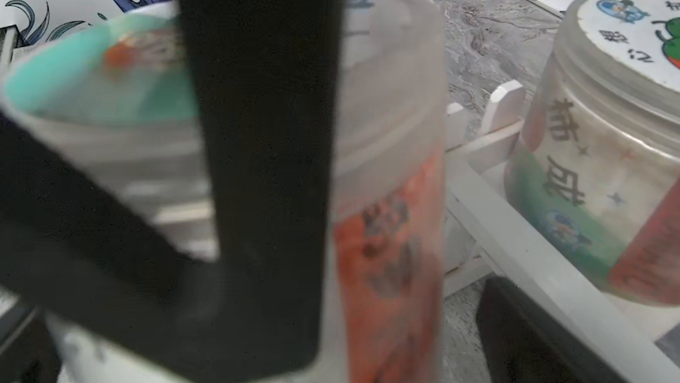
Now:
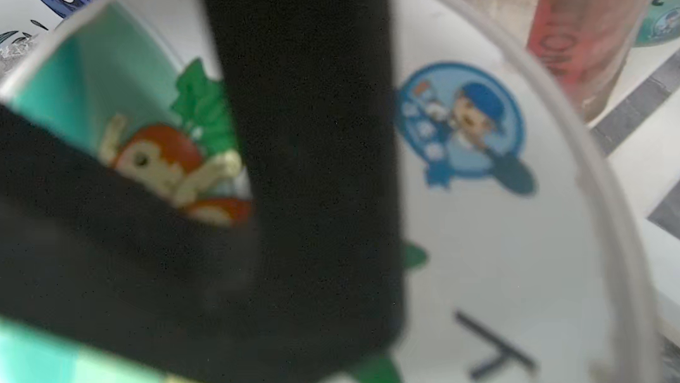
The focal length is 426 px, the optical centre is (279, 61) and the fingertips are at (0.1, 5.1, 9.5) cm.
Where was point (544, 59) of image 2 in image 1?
[666, 237]
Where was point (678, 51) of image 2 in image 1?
out of view
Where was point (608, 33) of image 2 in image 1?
out of view
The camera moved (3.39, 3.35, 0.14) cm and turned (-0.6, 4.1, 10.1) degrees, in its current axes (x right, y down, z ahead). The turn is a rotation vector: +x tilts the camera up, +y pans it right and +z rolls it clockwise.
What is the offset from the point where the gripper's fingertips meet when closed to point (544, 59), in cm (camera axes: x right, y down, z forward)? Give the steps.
Same point in image 1: (666, 237)
Lens distortion: small, but non-square pixels can throw off triangulation
Estimated depth ≈ 15.8 cm
Right of the camera = (x - centre x) * depth / focal length = (544 - 279) * 15.8 / 426 = 9.8 cm
Down from the camera = (y - centre y) * depth / focal length = (59 - 61) * 15.8 / 426 = -0.1 cm
From the fingertips = (right, down, depth) - fingertips = (9.8, -0.1, 15.8) - (0.1, 5.1, 9.5) = (9.7, -5.2, 6.3) cm
Is that point where the fingertips would close? no
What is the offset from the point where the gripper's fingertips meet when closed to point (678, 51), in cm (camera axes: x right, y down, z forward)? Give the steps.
Same point in image 1: out of view, so can't triangulate
Estimated depth ≈ 20.7 cm
Right of the camera = (x - centre x) * depth / focal length = (678 - 279) * 20.7 / 426 = 19.4 cm
Down from the camera = (y - centre y) * depth / focal length = (51 - 61) * 20.7 / 426 = -0.5 cm
From the fingertips = (right, down, depth) - fingertips = (19.4, -0.5, 20.7) - (0.1, 5.1, 9.5) = (19.3, -5.6, 11.2) cm
Is that point where the fingertips would close? no
